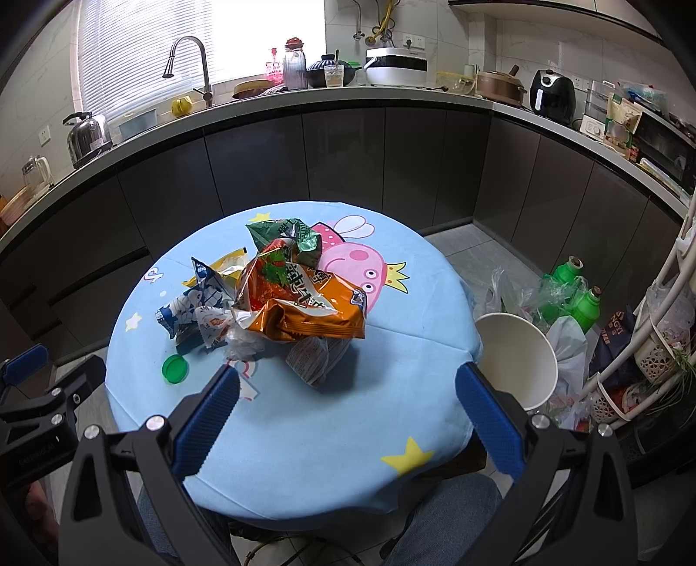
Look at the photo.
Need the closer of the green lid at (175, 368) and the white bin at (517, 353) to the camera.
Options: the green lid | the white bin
the green lid
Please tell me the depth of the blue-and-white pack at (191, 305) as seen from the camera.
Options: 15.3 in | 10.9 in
10.9 in
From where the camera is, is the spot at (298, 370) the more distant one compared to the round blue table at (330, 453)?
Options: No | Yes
Yes
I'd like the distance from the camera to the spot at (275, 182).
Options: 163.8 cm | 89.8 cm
89.8 cm
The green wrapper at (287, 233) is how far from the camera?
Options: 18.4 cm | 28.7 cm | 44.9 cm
28.7 cm
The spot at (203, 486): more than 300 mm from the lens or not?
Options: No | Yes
No
